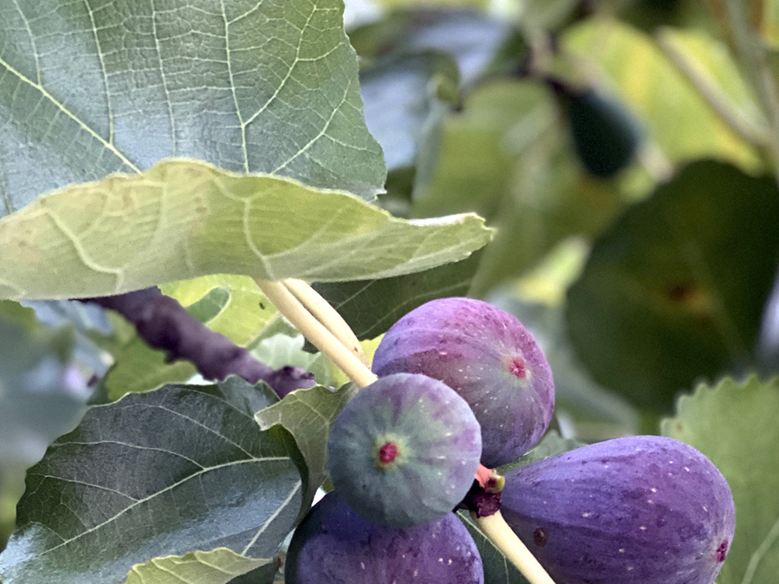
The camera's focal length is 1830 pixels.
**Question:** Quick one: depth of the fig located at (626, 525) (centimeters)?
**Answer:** about 43.2 cm

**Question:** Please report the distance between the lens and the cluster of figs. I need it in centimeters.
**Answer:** about 40.7 cm

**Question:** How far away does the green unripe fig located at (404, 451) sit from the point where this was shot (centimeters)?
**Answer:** about 40.1 cm

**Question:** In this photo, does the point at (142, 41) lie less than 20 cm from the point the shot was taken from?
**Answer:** no

